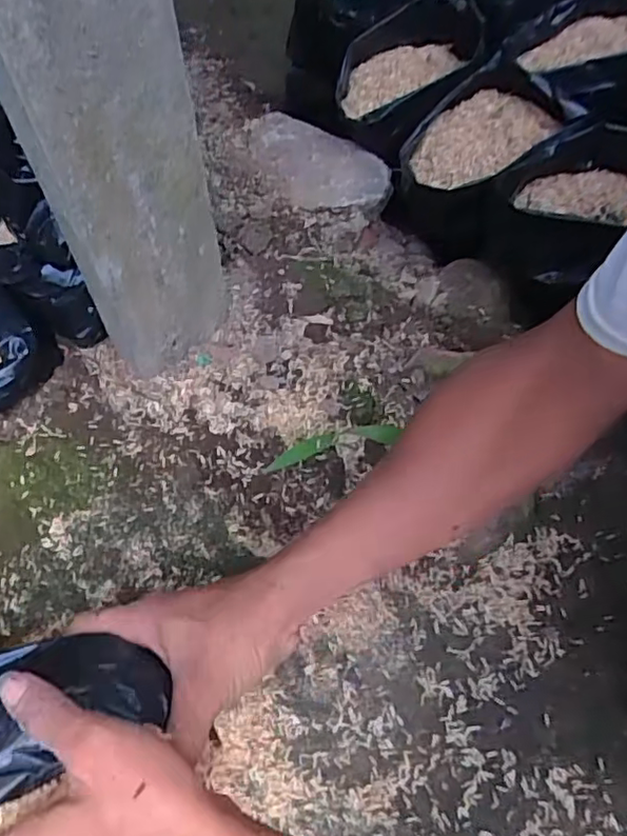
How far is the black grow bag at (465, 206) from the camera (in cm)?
67.6
